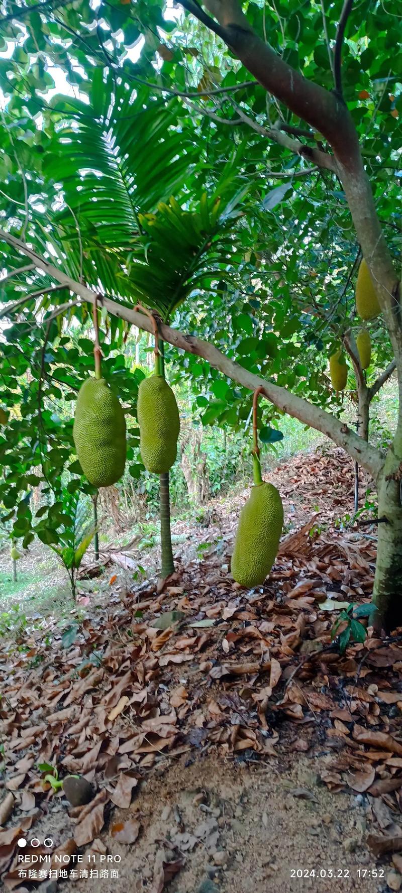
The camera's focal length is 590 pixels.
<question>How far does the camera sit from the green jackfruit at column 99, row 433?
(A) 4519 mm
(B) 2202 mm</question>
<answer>(B)</answer>
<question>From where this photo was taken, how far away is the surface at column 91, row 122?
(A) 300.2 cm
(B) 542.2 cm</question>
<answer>(A)</answer>
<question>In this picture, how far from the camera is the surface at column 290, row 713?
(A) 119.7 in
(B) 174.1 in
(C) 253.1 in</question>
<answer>(A)</answer>
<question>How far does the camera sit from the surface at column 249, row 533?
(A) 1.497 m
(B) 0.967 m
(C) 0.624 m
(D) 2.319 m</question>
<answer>(D)</answer>
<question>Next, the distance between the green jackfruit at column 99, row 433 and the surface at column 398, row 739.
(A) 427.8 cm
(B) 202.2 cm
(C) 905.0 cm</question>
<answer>(B)</answer>
